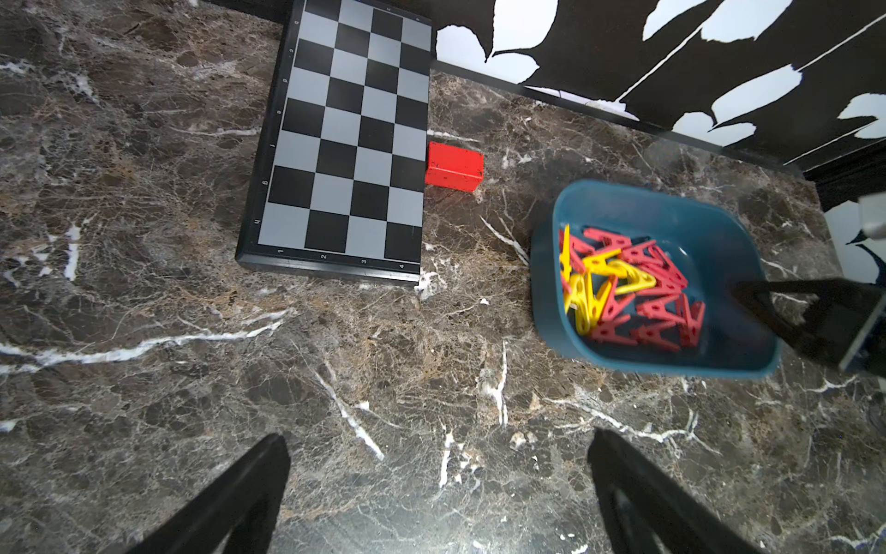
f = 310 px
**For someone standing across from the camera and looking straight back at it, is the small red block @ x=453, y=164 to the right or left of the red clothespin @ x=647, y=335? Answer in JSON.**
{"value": "right"}

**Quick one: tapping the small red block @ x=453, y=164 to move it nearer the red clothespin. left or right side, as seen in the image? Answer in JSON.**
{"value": "left"}

